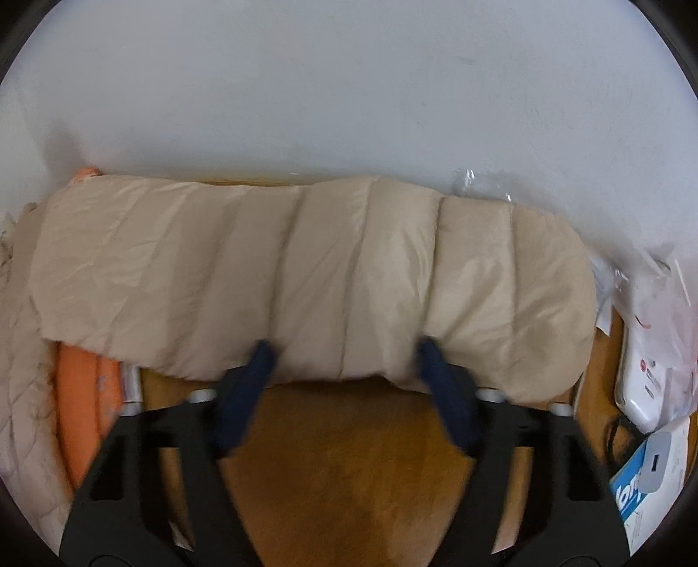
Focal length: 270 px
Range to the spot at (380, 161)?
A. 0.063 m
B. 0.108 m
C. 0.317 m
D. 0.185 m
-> D
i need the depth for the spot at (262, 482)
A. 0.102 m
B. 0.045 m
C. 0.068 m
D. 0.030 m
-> A
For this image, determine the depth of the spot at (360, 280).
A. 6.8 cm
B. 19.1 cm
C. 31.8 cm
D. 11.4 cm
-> D
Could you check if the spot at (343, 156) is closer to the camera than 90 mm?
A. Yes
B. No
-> B
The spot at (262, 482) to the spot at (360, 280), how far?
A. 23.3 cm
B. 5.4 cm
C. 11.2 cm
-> C
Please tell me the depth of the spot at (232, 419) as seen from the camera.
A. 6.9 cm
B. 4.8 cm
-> A
